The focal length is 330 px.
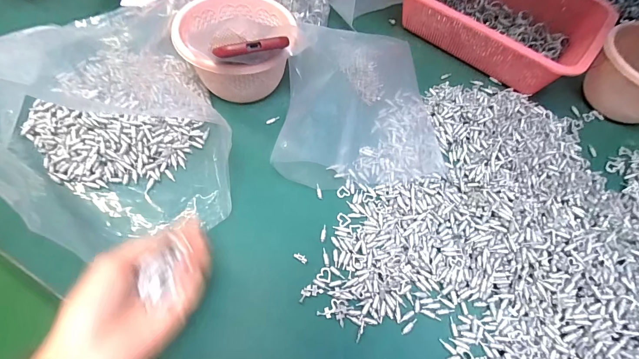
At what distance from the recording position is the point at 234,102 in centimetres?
46.7

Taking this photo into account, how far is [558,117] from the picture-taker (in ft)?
1.671

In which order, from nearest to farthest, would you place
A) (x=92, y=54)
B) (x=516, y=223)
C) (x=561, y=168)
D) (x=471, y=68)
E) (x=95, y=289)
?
1. (x=95, y=289)
2. (x=516, y=223)
3. (x=561, y=168)
4. (x=92, y=54)
5. (x=471, y=68)

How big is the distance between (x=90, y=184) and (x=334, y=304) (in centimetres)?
30.3

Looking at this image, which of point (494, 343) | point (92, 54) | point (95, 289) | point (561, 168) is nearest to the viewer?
point (95, 289)

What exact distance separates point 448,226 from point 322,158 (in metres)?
0.168

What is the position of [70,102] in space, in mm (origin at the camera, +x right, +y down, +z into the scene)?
(-300, -93, 400)

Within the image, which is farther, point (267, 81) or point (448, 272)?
point (267, 81)

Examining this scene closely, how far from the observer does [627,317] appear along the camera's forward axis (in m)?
0.324

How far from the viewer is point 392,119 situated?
18.51 inches

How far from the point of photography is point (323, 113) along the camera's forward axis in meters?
0.375

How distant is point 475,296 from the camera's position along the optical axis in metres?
0.347

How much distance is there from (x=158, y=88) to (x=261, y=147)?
160 millimetres

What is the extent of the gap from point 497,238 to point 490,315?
0.274ft

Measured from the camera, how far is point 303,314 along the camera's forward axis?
0.326m

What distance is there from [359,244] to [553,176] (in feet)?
0.887

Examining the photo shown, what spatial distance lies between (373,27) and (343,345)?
1.705ft

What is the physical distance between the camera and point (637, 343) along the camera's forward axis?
0.318m

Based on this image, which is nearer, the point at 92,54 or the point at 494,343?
the point at 494,343

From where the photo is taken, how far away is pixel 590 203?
407 millimetres

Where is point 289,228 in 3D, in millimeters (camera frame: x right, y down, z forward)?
(-34, 55, 371)

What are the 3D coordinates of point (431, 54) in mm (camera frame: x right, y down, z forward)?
(192, -215, 570)

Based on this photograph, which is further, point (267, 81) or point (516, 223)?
point (267, 81)
